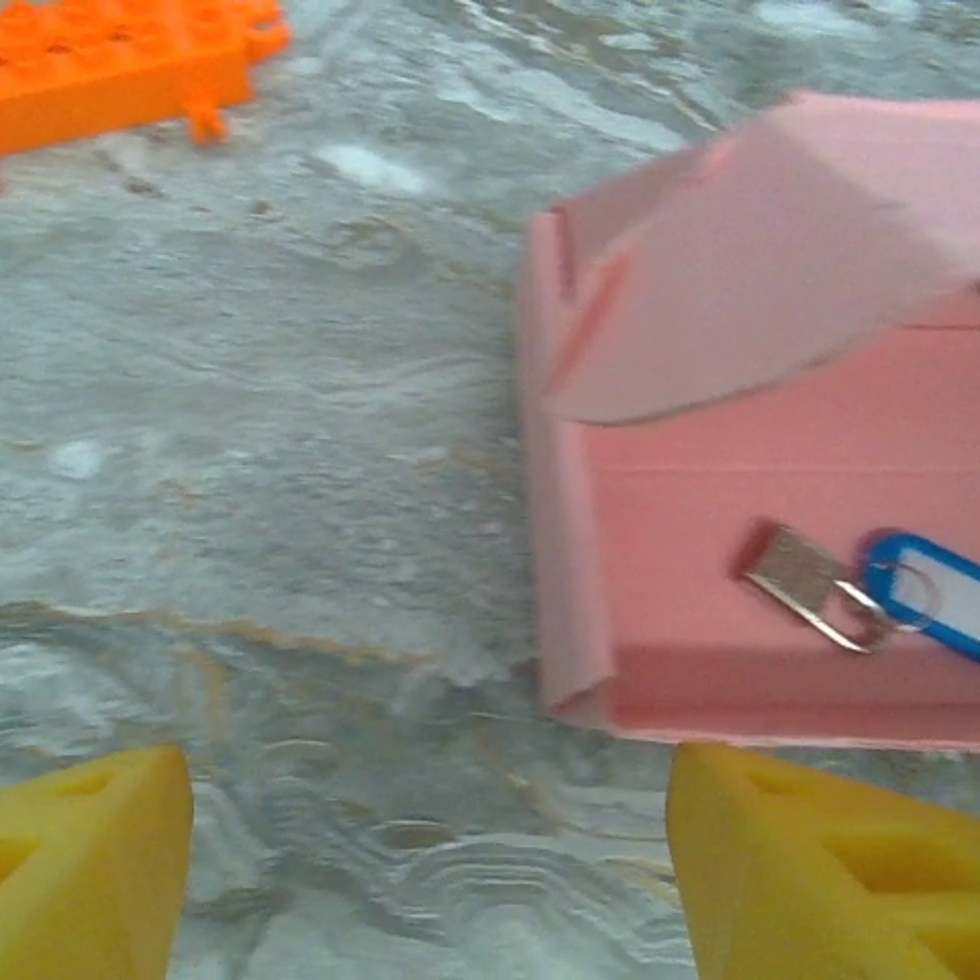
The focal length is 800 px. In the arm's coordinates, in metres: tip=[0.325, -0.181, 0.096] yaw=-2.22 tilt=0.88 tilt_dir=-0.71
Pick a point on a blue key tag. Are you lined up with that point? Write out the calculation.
Blue key tag: at (958, 603)
Where the gripper would land if lowered vertically: (400, 820)
Gap right in the image ≈ 0.127 m
Gap up in the image ≈ 0.046 m
Image right, in the arm's axes = (cos(yaw), sin(yaw)) = (cos(-2.22), sin(-2.22)) = (-0.605, -0.797)
Image up, in the arm's axes = (-sin(yaw), cos(yaw)) = (0.797, -0.605)
Move = gap right × image right + gap up × image up = 0.127 × (-0.605, -0.797) + 0.046 × (0.797, -0.605) = (-0.040, -0.129) m
Target = tip + move = (0.325, -0.181) + (-0.040, -0.129) = (0.285, -0.310) m
Distance to move = √((-0.040)² + (-0.129)²) = 0.135 m
Lined up (within 0.02 m)? 0.135 ≥ 0.02, so no
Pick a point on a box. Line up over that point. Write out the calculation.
Box: at (713, 511)
Where the gripper would land if lowered vertically: (400, 820)
Gap right in the image ≈ 0.074 m
Gap up in the image ≈ 0.068 m
Image right, in the arm's axes = (cos(yaw), sin(yaw)) = (cos(-2.22), sin(-2.22)) = (-0.605, -0.797)
Image up, in the arm's axes = (-sin(yaw), cos(yaw)) = (0.797, -0.605)
Move = gap right × image right + gap up × image up = 0.074 × (-0.605, -0.797) + 0.068 × (0.797, -0.605) = (0.009, -0.100) m
Target = tip + move = (0.325, -0.181) + (0.009, -0.100) = (0.334, -0.281) m
Distance to move = √(0.009² + (-0.100)²) = 0.100 m
Lined up before the move (within 0.02 m)? 0.100 ≥ 0.02, so no
